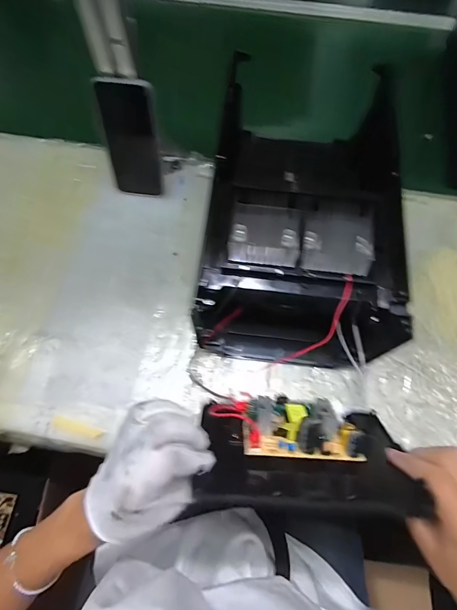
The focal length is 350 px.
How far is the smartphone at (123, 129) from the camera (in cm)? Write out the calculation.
Edges: (121, 78), (134, 194)
Real size across the line of sight ≈ 14.8 cm
Apparent size = √((134 − 121)² + (194 − 78)²) = 117 px
Depth = focal length × real size / apparent size = 350 × 14.8 / 117 = 44.3 cm
